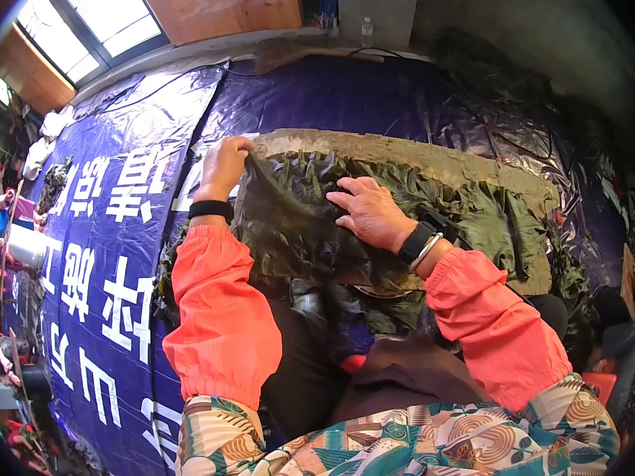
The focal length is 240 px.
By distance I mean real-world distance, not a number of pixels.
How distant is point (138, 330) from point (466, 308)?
1125 millimetres

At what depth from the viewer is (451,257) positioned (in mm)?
273

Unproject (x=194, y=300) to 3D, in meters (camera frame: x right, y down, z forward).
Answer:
(-0.144, 0.074, 0.254)

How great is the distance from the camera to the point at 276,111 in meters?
1.021

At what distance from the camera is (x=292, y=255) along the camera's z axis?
40.1 cm

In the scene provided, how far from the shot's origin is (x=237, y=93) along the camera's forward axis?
1.064m

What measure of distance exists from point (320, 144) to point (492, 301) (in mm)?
401

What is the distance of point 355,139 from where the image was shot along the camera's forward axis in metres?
0.458

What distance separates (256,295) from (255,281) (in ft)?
1.444

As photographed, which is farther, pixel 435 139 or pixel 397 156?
pixel 435 139

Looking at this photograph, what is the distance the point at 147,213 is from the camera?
924 millimetres

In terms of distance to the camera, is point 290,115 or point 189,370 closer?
point 189,370

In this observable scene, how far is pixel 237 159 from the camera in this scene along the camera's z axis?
36.2 cm

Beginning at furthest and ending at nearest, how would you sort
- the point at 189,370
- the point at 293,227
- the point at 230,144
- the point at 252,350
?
1. the point at 293,227
2. the point at 230,144
3. the point at 252,350
4. the point at 189,370

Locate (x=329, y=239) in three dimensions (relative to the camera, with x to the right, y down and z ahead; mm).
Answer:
(19, 3, 407)

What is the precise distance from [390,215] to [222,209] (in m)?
0.238

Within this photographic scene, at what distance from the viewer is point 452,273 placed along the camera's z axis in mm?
263

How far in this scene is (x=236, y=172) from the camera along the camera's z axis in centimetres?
35.9

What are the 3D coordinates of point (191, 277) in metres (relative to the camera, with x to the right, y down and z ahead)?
(-0.155, 0.049, 0.270)

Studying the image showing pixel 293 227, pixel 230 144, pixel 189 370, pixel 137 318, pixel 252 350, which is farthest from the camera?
pixel 137 318

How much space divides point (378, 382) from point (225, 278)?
0.276 meters

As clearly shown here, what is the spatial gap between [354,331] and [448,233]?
50.8cm

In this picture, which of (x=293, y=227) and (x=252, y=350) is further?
(x=293, y=227)
